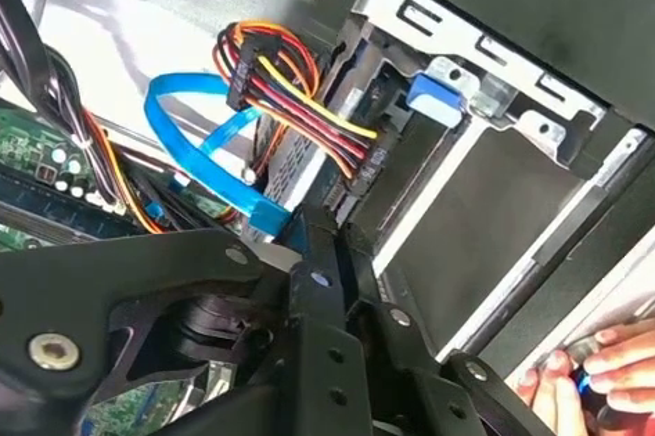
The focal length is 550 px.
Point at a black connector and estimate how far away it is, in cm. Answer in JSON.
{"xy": [256, 46], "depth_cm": 16.7}
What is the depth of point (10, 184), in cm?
31.4
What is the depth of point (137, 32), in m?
0.30
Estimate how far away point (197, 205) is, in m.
0.30
